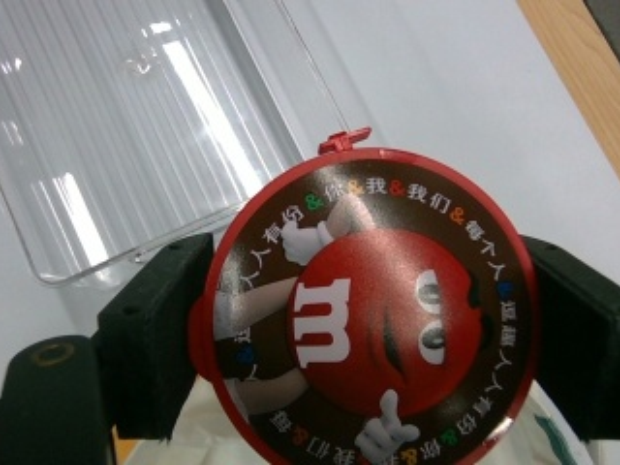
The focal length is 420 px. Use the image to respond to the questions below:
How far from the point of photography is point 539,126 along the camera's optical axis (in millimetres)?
326

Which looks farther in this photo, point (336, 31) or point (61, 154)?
point (336, 31)

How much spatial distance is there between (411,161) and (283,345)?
0.036 meters

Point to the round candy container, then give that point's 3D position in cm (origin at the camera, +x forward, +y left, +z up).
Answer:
[367, 312], at (6.8, -0.9, -1.3)

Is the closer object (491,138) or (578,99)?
(491,138)

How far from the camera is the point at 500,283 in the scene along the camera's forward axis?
0.228 feet

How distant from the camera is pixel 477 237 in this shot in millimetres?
69

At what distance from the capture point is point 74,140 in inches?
10.18

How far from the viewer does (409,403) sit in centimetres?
6.9

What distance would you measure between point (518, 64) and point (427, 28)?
0.081m

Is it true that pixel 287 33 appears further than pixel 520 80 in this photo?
No

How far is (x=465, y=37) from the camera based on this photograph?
32.9 cm

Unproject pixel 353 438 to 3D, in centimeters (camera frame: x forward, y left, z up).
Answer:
(7.0, -0.7, -3.4)

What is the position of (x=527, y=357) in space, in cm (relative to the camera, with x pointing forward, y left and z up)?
(7.0, -3.7, -2.1)

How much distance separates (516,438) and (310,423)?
7.79 inches

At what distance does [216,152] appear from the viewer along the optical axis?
27.3 centimetres

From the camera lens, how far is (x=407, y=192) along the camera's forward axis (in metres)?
0.068

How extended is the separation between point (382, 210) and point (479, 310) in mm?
23
